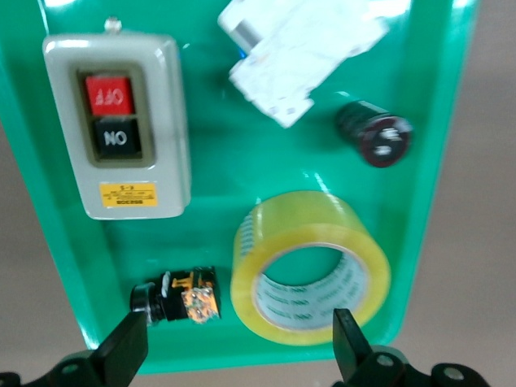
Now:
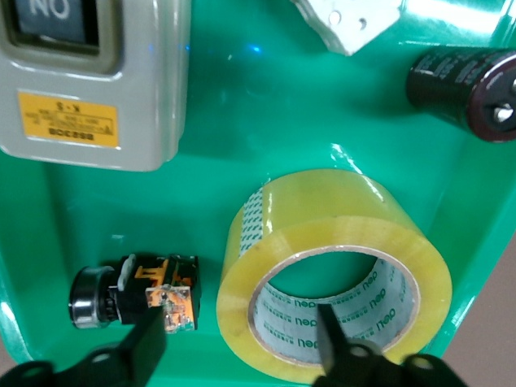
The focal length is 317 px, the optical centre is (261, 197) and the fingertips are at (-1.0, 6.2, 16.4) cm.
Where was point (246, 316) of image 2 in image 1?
[251, 300]
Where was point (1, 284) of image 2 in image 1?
[83, 304]
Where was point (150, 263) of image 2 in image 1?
[181, 275]
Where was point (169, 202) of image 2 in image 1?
[188, 231]
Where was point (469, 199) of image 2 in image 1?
[395, 199]
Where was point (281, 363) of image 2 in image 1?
[283, 331]
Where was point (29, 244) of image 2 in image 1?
[97, 274]
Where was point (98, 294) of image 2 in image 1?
[149, 302]
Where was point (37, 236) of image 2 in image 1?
[101, 268]
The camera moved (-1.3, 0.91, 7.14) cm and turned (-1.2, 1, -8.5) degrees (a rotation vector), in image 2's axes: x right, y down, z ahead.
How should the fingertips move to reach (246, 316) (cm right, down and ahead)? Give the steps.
Match in image 1: (251, 300)
Lens distortion: small
With the camera's turn undone = (251, 300) rotated by (1.2, -1, 8.5) degrees = (231, 290)
Parallax in y = 290 - 316 = -26 px
Pixels from centre = 290 - 197 = 93 px
Depth = (focal length * move down - pixels from centre * move ahead) / parallax = (317 * 0.91 - 93 * 7.14) / (-26) = (288.47 - 664.02) / (-26) = -375.55 / (-26) = 14.4 cm
Right of the camera = (x - centre x) * depth / focal length = (246 - 261) * 14.4 / 317 = -0.7 cm
Down from the camera = (y - centre y) * depth / focal length = (316 - 197) * 14.4 / 317 = 5.4 cm
From the fingertips = (right, down, depth) - fingertips = (-0.7, 5.4, 14.4) - (-1.0, 6.2, 16.4) = (0.3, -0.8, -2.0) cm
If I closed now, would that point be between the fingertips? yes
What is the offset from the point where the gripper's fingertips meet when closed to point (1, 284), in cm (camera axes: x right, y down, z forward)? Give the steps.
Match in image 1: (83, 304)
Lens distortion: small
With the camera's turn undone = (83, 304) rotated by (1.2, -1, 8.5) degrees = (63, 270)
Parallax in x = 63 - 1 = 62 px
Pixels from centre = 63 - 261 = -198 px
Depth = (focal length * move right - pixels from centre * move ahead) / parallax = (317 * (-1.3) - (-198) * 7.14) / 62 = (-412.1 - (-1413.72)) / 62 = 1001.62 / 62 = 16.2 cm
Right of the camera ≈ -13.5 cm
Down from the camera ≈ 4.5 cm
From the fingertips = (right, down, depth) - fingertips = (-13.5, 4.5, 16.2) - (-1.0, 6.2, 16.4) = (-12.5, -1.7, -0.2) cm
If I closed now, would that point be between the fingertips? no
